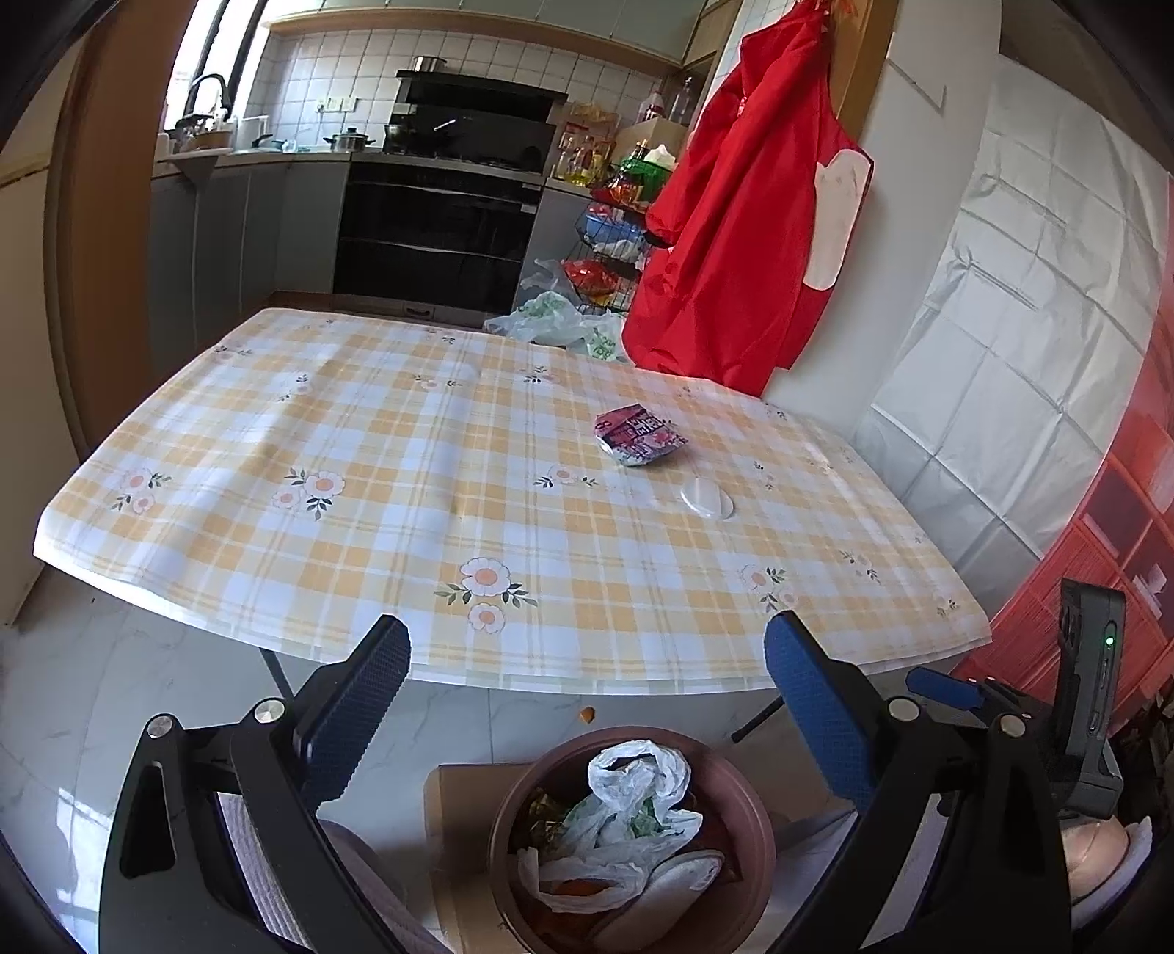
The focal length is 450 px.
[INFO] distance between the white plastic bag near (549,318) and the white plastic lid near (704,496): 103.0 cm
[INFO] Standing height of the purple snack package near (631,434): 2.8 cm
